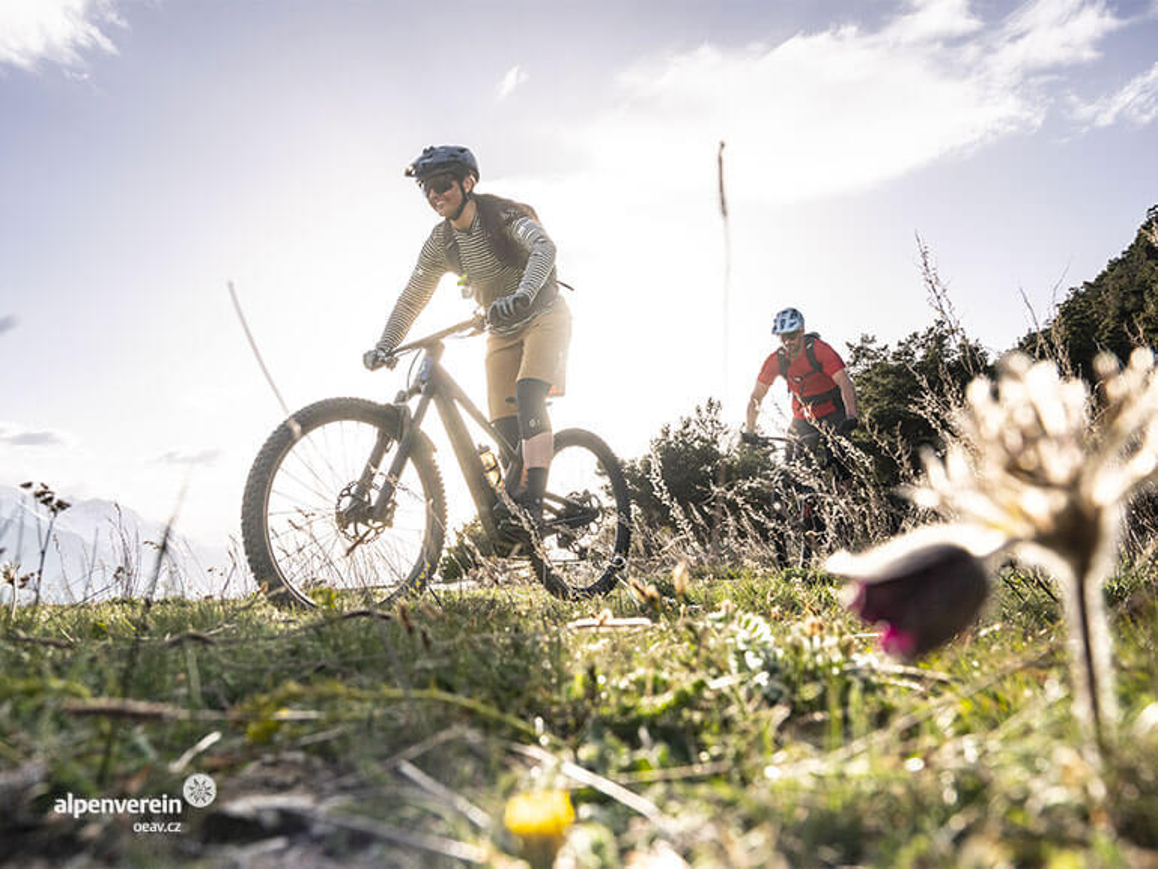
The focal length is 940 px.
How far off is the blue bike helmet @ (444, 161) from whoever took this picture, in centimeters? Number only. 344.9
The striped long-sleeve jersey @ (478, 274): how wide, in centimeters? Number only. 40.7
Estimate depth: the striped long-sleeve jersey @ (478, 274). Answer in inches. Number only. 141.4
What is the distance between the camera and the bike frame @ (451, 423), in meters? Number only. 3.325
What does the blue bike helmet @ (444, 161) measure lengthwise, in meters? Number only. 0.256
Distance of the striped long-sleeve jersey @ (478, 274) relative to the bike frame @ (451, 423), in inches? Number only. 24.9
